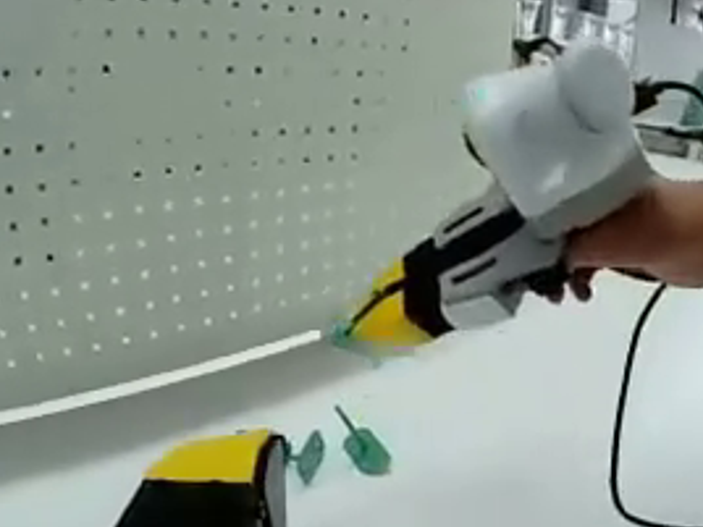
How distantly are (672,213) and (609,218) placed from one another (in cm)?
3.0

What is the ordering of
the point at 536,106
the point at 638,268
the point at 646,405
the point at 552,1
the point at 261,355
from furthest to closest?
the point at 552,1 → the point at 261,355 → the point at 646,405 → the point at 638,268 → the point at 536,106

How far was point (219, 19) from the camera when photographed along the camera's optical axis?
39.3 centimetres

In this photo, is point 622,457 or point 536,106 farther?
point 622,457

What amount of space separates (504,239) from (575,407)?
0.243m

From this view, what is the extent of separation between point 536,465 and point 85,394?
368 mm

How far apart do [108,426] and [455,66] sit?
478 mm

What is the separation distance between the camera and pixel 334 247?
53.5cm

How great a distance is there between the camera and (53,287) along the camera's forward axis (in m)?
0.384

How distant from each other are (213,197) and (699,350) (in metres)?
0.502

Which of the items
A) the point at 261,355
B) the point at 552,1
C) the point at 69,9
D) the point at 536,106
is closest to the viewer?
the point at 536,106

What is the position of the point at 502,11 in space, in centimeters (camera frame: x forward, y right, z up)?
(56.1, 16.1, 28.3)

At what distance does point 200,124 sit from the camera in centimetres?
41.7

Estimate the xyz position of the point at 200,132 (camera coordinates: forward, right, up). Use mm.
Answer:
(419, -122, 97)

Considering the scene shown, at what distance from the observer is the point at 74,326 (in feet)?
1.321

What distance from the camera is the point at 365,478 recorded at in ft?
1.215

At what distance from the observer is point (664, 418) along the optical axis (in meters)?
0.404

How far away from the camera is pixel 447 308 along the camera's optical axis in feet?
0.883

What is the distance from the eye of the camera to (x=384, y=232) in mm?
567

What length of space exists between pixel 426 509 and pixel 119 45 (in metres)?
0.375

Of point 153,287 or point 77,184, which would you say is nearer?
point 77,184

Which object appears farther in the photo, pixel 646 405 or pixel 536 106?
pixel 646 405

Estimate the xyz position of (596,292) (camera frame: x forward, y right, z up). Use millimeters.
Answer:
(659, 309, -43)
